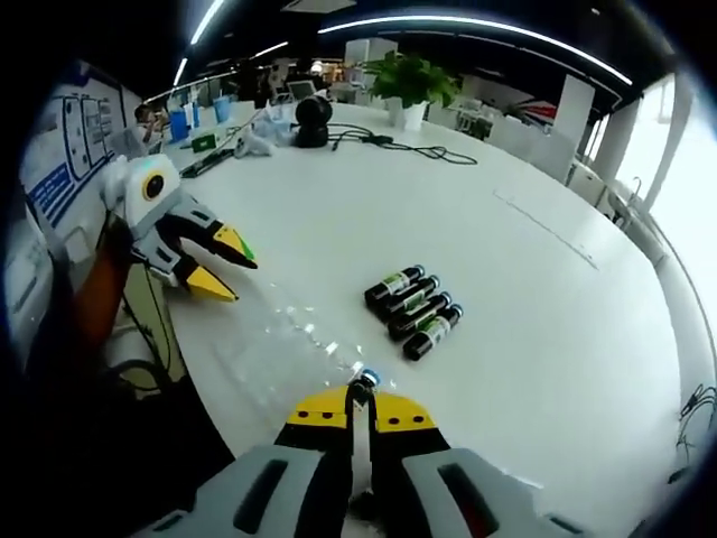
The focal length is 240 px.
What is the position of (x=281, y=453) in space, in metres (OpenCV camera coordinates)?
(-0.027, 0.055, 0.054)

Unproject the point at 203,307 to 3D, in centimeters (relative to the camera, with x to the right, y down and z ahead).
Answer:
(-17.1, 3.3, 19.9)

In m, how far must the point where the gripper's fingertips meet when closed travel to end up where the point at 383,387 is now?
0.054

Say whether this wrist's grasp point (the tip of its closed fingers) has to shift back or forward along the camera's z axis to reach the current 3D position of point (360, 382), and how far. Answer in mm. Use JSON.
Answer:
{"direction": "forward", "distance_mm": 30}

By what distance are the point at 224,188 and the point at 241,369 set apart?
360 millimetres

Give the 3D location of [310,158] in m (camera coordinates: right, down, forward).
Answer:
(-0.132, -0.263, 0.475)

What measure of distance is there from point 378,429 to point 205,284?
0.597 feet

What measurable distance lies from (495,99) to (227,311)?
6.175 metres

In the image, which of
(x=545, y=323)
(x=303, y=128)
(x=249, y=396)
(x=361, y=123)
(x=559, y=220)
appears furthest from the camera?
(x=361, y=123)

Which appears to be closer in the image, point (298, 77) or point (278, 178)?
point (278, 178)

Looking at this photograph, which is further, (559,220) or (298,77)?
(298,77)

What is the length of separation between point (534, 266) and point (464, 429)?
0.262 meters

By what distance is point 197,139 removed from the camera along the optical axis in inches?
20.30

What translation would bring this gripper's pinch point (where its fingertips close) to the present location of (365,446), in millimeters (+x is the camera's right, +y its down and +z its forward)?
(-14, 67, 9)

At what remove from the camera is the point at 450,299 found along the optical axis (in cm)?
21.7

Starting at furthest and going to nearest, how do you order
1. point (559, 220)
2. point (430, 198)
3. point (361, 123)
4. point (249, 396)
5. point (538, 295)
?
1. point (361, 123)
2. point (559, 220)
3. point (430, 198)
4. point (538, 295)
5. point (249, 396)

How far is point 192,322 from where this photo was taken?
0.608 feet

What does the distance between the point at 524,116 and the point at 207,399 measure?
611.9 cm

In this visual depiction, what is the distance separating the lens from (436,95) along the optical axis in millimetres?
624

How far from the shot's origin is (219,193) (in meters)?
0.357

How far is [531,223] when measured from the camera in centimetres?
38.0

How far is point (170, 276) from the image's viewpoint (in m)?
0.158

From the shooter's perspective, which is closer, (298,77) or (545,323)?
(545,323)

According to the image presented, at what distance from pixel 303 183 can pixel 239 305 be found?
0.862 ft

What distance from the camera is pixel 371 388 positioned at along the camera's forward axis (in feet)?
0.514

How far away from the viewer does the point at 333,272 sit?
247 millimetres

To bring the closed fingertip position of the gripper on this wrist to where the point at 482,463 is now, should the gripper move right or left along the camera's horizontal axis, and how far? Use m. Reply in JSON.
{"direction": "right", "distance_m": 0.022}
